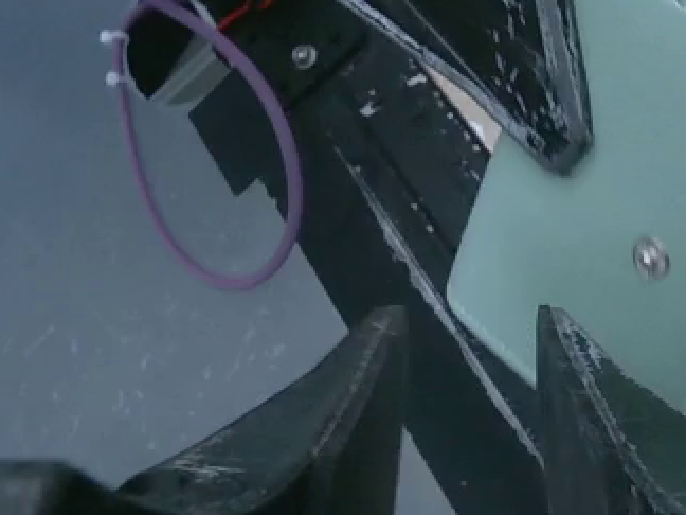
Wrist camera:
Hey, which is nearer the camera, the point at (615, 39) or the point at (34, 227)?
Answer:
The closer one is the point at (615, 39).
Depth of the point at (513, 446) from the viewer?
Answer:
The depth is 376 millimeters.
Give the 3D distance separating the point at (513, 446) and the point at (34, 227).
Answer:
~348 millimeters
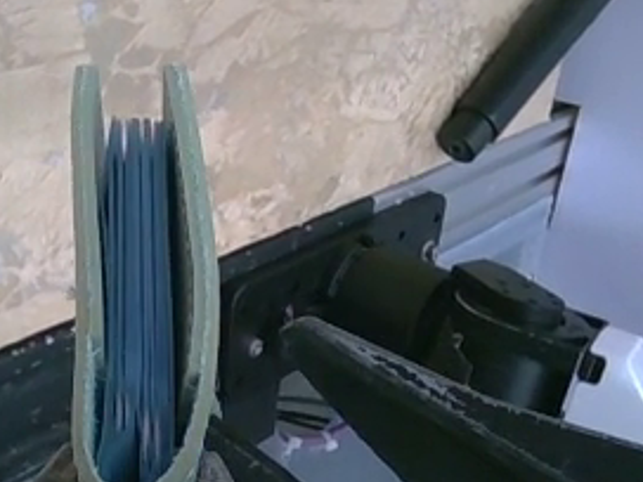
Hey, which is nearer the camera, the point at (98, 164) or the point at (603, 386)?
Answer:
The closer one is the point at (98, 164).
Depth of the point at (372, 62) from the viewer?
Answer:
The depth is 489 millimeters.
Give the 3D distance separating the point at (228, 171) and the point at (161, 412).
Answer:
~314 millimeters
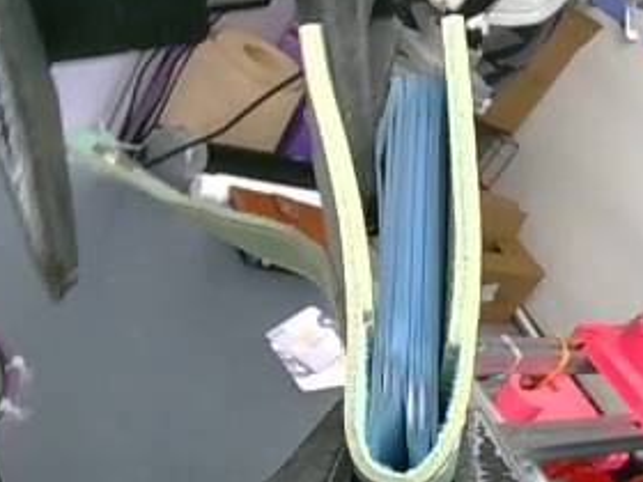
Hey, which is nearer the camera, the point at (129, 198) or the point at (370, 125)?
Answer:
The closer one is the point at (370, 125).
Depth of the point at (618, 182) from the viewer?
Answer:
The depth is 2809 millimeters.
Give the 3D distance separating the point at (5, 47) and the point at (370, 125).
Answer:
~63 millimeters
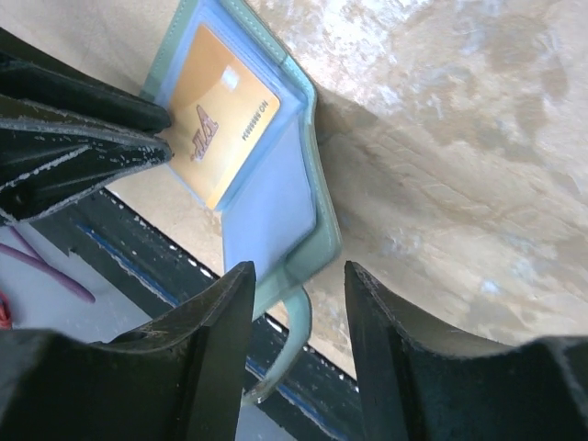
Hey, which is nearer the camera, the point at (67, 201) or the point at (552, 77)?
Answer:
The closer one is the point at (552, 77).
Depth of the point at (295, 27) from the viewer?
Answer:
The depth is 156 millimeters.
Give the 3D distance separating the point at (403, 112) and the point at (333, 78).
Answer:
~35 millimeters
